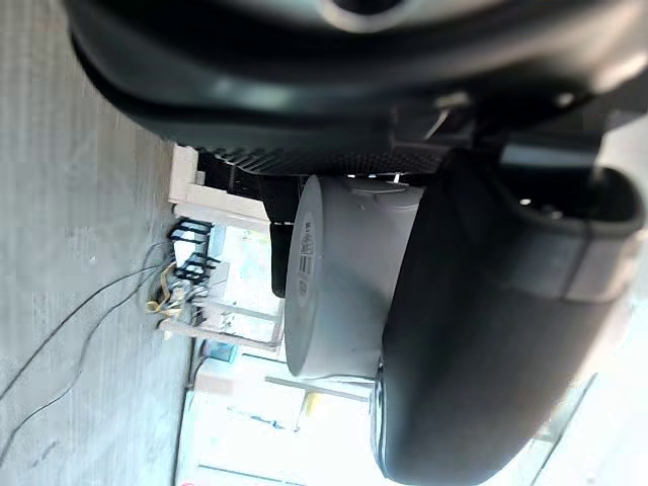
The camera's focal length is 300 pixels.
1. In this picture, how far from the camera is the spot at column 56, row 329 (cm)? Format: JSON
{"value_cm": 107.6}
2. How much distance separates the camera from the spot at column 391, row 251 (cm)? Format: JSON
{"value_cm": 7.6}
3. Could you figure out which of the spot at column 316, row 117 and the spot at column 384, row 347 is farther away? Format: JSON
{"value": "spot at column 384, row 347"}
4. distance the spot at column 451, row 32 and the spot at column 316, row 117
[cm] Format: JSON
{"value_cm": 2.2}
5. How far is the spot at column 26, row 408 from me, looking through this camera (cm)? Format: JSON
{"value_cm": 100.1}
